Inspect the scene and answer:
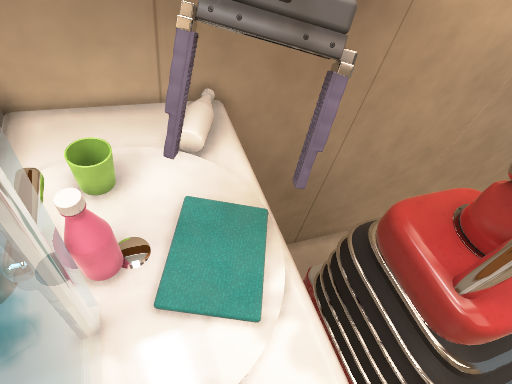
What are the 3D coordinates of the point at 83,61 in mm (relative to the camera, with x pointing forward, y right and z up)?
(629, -337, 255)

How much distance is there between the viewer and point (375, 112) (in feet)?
3.435

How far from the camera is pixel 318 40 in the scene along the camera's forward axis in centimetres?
27.6

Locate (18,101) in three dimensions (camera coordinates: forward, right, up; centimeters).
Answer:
(64.6, -47.7, 18.2)

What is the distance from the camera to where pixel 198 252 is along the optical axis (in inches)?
19.49

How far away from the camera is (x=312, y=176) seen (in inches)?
47.73

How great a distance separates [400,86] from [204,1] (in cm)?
89.3

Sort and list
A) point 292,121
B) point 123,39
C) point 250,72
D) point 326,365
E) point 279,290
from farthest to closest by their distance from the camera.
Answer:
point 292,121, point 250,72, point 123,39, point 279,290, point 326,365

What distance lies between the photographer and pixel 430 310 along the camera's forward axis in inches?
25.59

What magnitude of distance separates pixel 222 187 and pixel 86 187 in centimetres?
22.7

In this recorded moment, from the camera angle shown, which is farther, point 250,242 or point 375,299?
point 375,299

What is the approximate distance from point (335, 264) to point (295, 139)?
43.2 centimetres

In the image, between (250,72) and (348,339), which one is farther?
(348,339)

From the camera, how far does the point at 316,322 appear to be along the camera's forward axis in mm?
487

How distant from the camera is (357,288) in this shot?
3.074 ft

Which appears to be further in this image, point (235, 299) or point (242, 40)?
point (242, 40)

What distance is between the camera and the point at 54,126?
0.652 metres

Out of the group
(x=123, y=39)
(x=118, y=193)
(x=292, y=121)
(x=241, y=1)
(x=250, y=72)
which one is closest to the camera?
(x=241, y=1)

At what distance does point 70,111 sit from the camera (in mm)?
687

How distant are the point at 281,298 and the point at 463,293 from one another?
0.371 metres

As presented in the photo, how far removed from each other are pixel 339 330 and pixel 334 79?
992 millimetres

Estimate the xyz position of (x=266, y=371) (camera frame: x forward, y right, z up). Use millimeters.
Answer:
(430, 14, -240)

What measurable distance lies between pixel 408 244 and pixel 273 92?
0.492 metres
